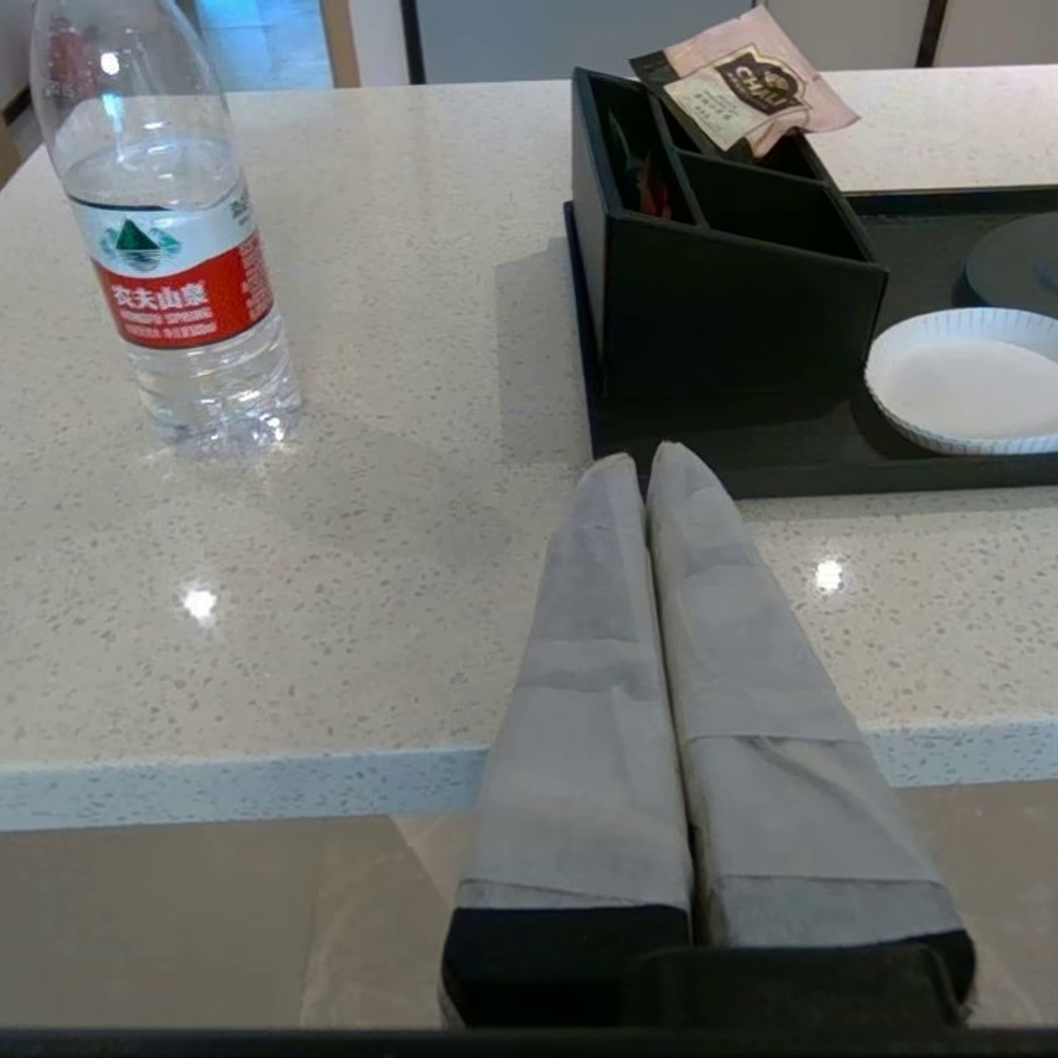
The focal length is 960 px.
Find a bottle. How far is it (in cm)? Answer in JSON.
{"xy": [125, 90], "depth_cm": 27.7}
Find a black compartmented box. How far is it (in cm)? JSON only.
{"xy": [739, 296], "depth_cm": 37.6}
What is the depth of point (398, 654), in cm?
33.2
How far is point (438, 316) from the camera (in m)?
0.487
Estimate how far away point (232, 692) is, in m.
0.323
